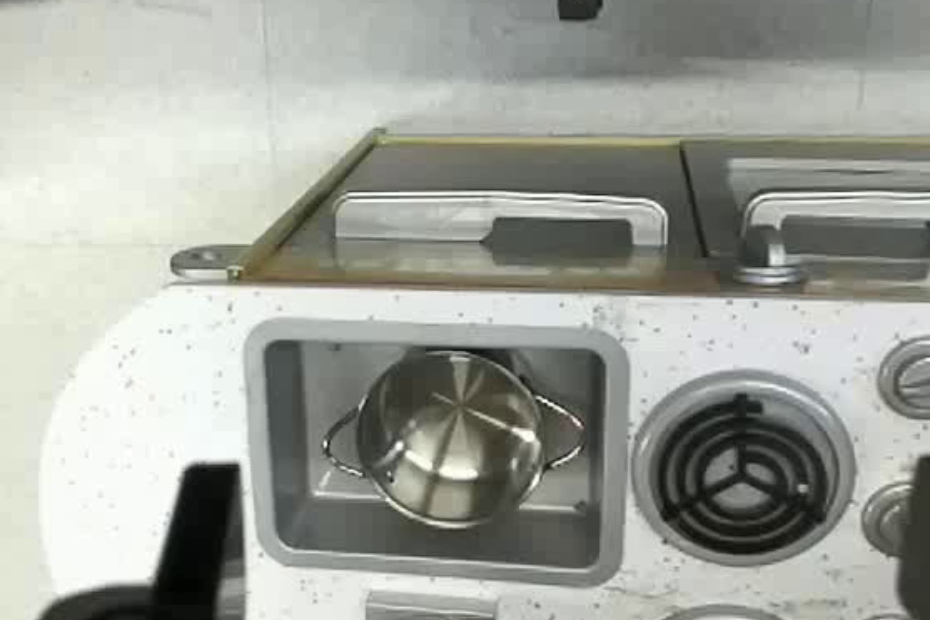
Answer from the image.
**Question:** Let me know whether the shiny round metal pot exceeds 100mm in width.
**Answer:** yes

